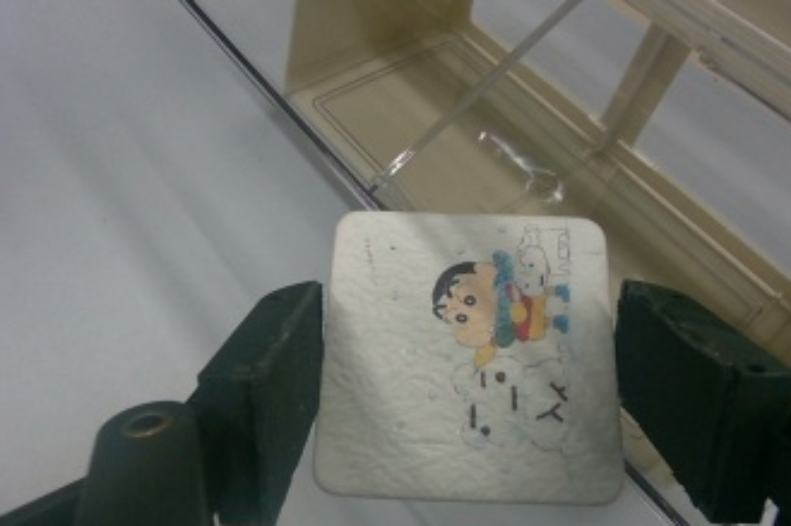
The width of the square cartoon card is 4.9 centimeters.
